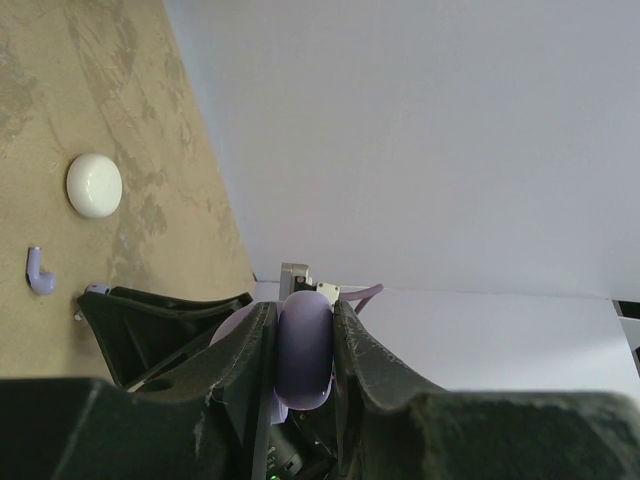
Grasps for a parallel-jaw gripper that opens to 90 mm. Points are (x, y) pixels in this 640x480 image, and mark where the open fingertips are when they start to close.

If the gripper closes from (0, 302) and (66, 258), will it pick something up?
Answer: Yes

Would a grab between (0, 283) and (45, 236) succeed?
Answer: No

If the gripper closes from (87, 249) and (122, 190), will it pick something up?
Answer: No

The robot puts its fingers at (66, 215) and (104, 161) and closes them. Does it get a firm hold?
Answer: Yes

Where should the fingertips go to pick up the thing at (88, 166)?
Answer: [[85, 139], [87, 231]]

